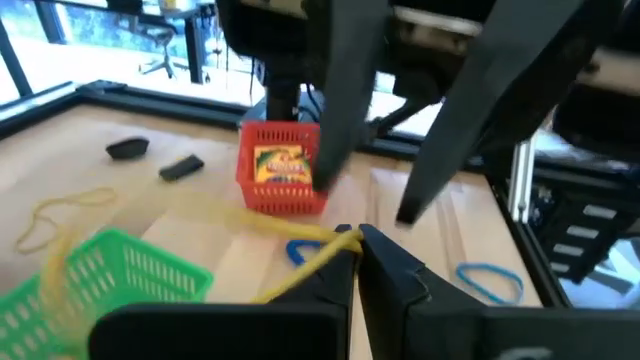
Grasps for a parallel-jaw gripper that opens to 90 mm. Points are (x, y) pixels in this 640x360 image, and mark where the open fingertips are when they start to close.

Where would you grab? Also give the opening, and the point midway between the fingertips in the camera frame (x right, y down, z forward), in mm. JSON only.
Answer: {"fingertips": [[97, 157], [159, 146]], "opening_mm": 80, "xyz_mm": [-278, -45, 462]}

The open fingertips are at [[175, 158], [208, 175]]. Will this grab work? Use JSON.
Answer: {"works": true}

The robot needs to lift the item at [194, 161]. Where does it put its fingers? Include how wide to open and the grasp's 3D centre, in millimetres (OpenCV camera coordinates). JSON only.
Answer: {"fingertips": [[174, 159], [202, 178]], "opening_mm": 64, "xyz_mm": [-187, -20, 447]}

